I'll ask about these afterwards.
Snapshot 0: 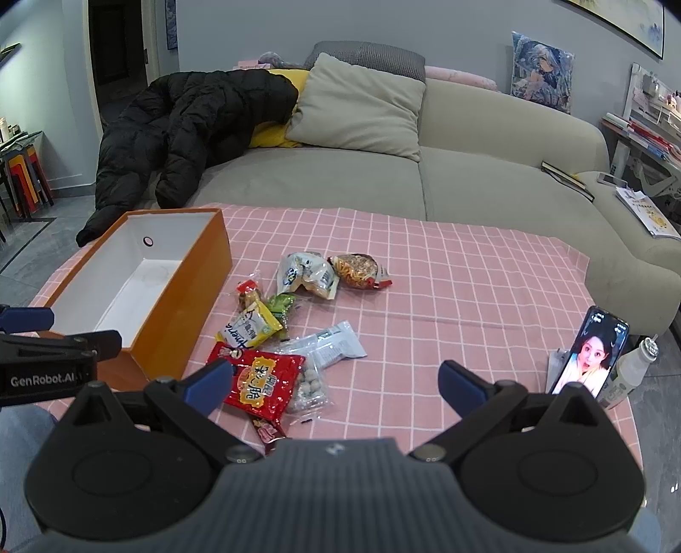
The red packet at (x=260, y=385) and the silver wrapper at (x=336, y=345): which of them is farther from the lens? The silver wrapper.
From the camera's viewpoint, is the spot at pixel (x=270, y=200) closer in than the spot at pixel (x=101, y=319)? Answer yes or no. No.
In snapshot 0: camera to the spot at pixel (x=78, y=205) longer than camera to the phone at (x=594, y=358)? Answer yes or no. Yes.
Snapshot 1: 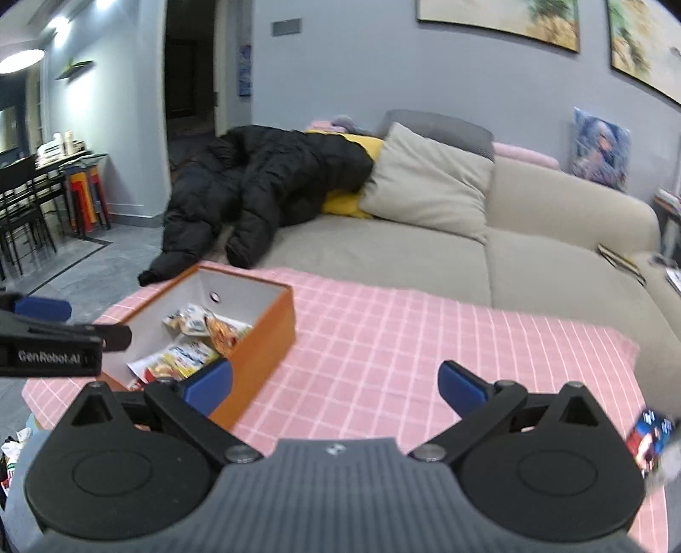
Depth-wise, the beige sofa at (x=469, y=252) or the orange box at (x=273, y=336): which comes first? The orange box.
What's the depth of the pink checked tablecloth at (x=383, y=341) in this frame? About 58.0 centimetres.
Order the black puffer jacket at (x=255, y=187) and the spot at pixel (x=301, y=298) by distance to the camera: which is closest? The spot at pixel (x=301, y=298).
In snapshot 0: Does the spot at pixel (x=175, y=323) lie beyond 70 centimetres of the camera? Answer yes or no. No.
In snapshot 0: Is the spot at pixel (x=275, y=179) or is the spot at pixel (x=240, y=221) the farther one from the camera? The spot at pixel (x=275, y=179).
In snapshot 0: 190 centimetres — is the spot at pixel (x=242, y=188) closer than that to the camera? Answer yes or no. Yes.
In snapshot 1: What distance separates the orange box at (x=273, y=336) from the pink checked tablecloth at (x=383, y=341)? About 20.9 centimetres.
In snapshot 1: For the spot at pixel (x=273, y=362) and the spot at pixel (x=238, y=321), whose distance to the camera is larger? The spot at pixel (x=238, y=321).
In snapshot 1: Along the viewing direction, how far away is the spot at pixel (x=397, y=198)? About 102.4 centimetres.
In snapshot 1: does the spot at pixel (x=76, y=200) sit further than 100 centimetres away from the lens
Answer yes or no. Yes.
